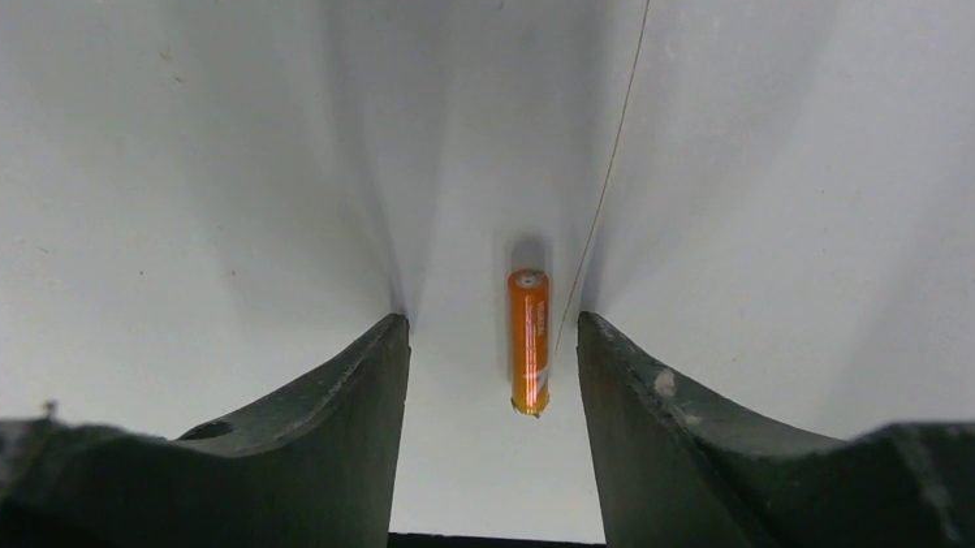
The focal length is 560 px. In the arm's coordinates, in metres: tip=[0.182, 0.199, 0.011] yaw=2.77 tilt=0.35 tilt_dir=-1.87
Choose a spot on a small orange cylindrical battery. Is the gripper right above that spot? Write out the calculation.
Small orange cylindrical battery: pixel (527, 337)
Spot straight below the gripper: (493, 318)
Gap right in the image ≈ 0.010 m
Gap up in the image ≈ -0.004 m
Image right, in the arm's axes = (cos(yaw), sin(yaw)) = (cos(2.77), sin(2.77)) = (-0.932, 0.363)
Image up, in the arm's axes = (-sin(yaw), cos(yaw)) = (-0.363, -0.932)
Move = gap right × image right + gap up × image up = 0.010 × (-0.932, 0.363) + (-0.004) × (-0.363, -0.932) = (-0.008, 0.007) m
New position = tip + move = (0.182, 0.199) + (-0.008, 0.007) = (0.174, 0.206) m
Distance to move = √((-0.008)² + 0.007²) = 0.011 m
Lined up (within 0.02 m)? 0.011 < 0.02, so yes
